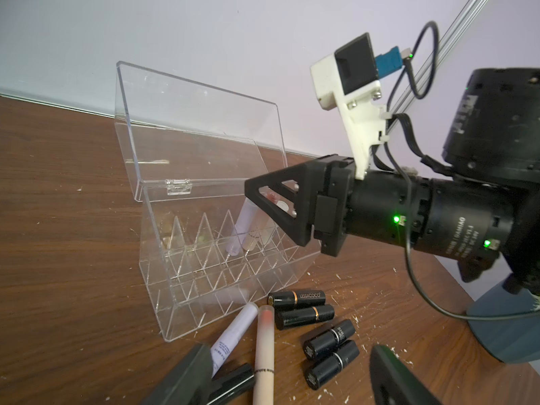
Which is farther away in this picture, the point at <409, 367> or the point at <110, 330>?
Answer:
the point at <409, 367>
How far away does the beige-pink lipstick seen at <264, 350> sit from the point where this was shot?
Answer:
217 millimetres
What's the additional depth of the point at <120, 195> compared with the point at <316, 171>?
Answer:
139 millimetres
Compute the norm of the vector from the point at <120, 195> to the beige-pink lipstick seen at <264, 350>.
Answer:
248 millimetres
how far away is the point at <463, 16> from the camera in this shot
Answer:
572 millimetres
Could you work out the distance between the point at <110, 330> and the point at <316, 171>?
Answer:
214 millimetres
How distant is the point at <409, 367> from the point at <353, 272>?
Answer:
145 millimetres
